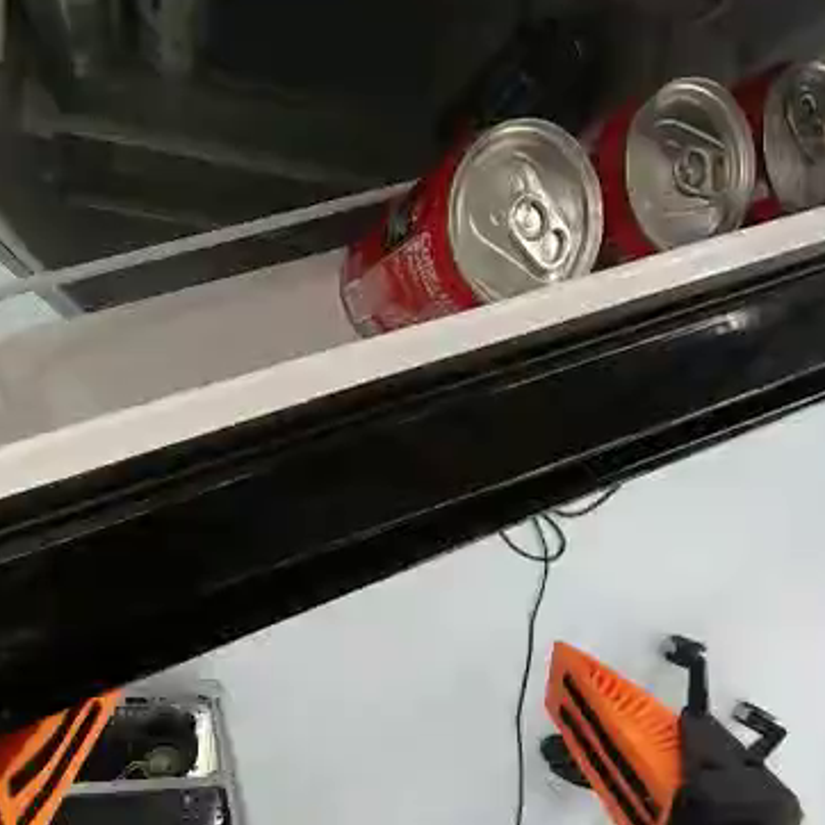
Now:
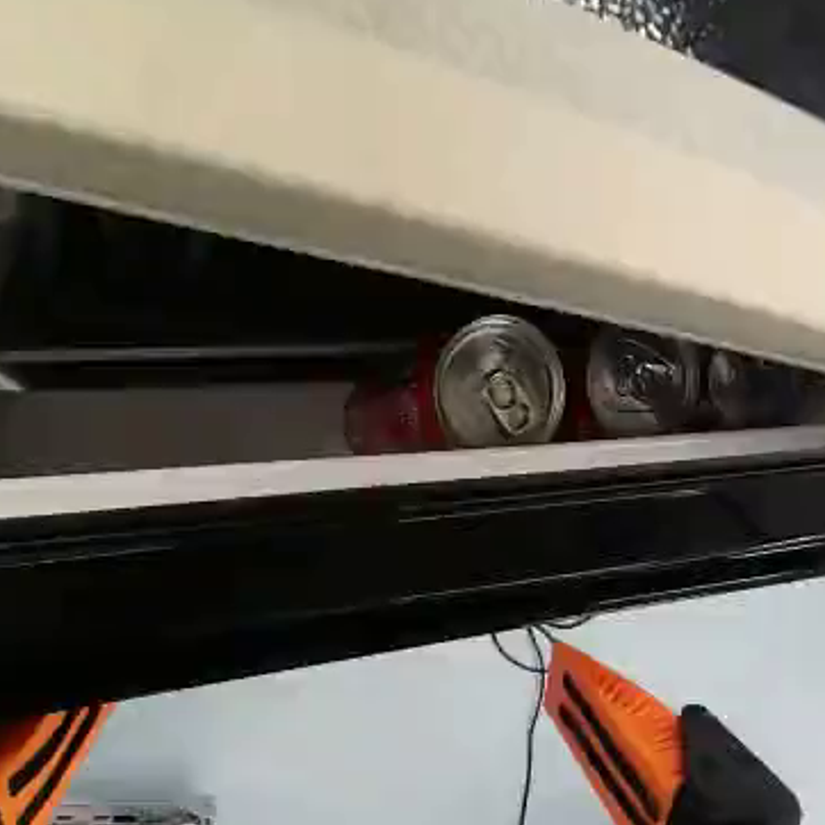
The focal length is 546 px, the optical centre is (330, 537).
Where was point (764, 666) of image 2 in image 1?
[768, 553]
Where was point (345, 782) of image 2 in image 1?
[350, 667]
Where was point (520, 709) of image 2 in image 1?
[523, 598]
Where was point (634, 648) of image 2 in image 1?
[639, 535]
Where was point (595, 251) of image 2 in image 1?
out of view
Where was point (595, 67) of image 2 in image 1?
out of view
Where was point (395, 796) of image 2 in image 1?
[399, 679]
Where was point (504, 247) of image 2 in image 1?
out of view
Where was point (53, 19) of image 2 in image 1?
out of view
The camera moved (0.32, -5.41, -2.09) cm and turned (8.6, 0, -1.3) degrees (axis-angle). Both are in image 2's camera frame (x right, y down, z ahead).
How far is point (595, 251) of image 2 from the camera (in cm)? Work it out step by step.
Same point in image 1: out of view, so can't triangulate
Depth by eye ≈ 11.7 cm
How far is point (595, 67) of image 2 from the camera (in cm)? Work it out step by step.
Same point in image 1: out of view, so can't triangulate
Depth by eye ≈ 11.3 cm
